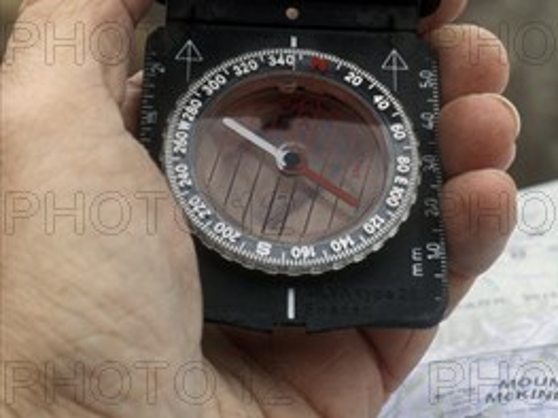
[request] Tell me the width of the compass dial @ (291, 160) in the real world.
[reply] Maybe 4.9 centimetres.
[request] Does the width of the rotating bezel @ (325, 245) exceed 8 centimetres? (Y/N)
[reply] N
